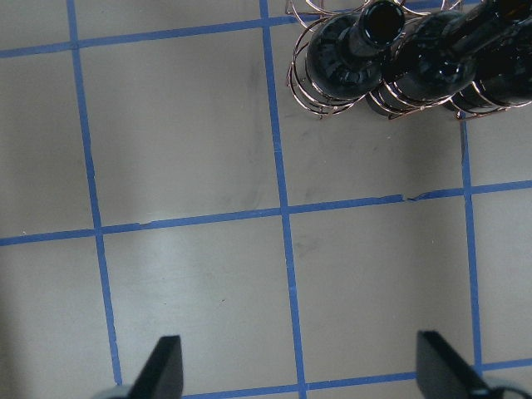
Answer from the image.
Is the bottle near (346, 53) located on the left relative to the gripper in this image? Format: JSON
Answer: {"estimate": false}
How far should the fingers shift up or down, in the wrist frame, to be in line with the bottle near (346, 53)? Give it in mm. Format: JSON Positive means up.
Answer: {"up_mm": 158}
What's the along-axis gap between the gripper tips and the bottle near (346, 53)? Give it in mm. Format: JSON
Answer: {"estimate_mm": 151}
